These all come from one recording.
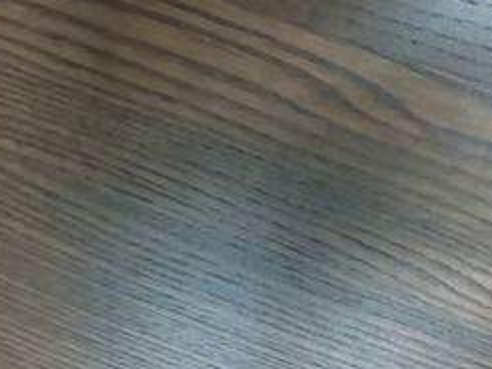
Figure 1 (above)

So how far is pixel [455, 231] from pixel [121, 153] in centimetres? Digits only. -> 10.6
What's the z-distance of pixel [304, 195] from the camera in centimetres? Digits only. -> 20.1
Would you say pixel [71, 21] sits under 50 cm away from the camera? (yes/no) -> Yes
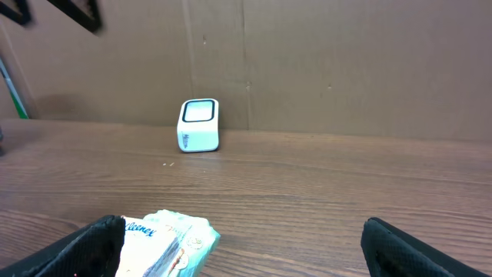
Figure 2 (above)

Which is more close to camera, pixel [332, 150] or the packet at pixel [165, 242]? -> packet at pixel [165, 242]
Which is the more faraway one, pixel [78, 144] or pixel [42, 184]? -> pixel [78, 144]
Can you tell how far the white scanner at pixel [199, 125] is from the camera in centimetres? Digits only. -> 54.2
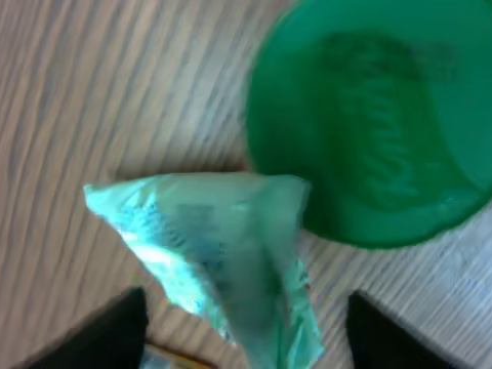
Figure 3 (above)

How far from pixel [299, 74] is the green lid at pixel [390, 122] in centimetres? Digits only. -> 4.7
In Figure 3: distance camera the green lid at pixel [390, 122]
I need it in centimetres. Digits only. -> 15.2
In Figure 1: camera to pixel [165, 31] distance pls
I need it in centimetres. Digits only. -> 19.3
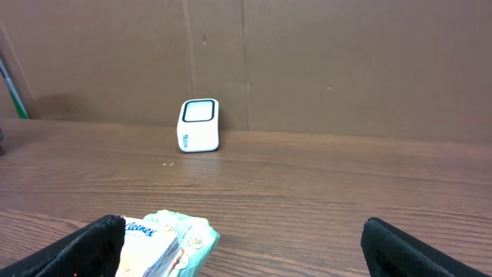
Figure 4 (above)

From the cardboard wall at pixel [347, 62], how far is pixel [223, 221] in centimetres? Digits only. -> 41.7
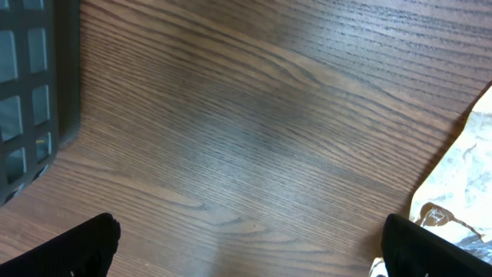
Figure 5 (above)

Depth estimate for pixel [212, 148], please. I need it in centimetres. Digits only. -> 21.9
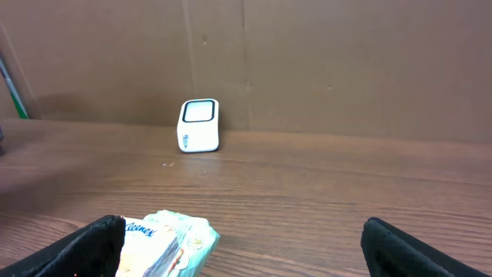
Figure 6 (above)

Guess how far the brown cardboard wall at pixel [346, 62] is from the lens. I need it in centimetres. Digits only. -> 53.4
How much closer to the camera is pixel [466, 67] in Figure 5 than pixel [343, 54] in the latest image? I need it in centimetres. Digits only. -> 36.4
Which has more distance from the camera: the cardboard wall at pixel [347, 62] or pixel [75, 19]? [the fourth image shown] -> pixel [75, 19]
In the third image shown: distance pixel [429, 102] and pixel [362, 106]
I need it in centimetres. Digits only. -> 2.9
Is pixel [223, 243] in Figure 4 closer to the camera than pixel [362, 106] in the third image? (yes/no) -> No
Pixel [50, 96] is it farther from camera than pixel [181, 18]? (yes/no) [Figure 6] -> Yes
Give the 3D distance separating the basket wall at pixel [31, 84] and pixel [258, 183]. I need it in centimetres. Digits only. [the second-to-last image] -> 17.7
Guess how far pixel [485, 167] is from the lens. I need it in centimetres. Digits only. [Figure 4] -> 44.7
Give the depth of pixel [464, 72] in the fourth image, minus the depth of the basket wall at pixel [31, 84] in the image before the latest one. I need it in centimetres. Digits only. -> 33.1
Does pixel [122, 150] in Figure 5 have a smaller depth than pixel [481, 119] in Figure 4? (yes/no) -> Yes
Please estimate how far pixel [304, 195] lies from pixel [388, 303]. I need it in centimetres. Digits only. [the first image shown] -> 4.5
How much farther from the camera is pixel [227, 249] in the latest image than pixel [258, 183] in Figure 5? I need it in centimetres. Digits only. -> 8.7
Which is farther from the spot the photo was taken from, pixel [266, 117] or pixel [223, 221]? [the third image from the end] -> pixel [266, 117]
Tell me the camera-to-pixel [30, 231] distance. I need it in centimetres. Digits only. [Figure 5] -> 30.3
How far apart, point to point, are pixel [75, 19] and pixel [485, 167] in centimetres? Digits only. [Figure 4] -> 99.2
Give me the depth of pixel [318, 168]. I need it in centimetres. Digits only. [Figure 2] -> 47.3
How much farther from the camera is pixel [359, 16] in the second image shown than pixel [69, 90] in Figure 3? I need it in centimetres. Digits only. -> 32.4
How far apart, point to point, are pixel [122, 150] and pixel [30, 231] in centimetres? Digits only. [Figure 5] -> 19.3
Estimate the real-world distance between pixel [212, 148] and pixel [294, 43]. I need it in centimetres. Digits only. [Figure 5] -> 10.8
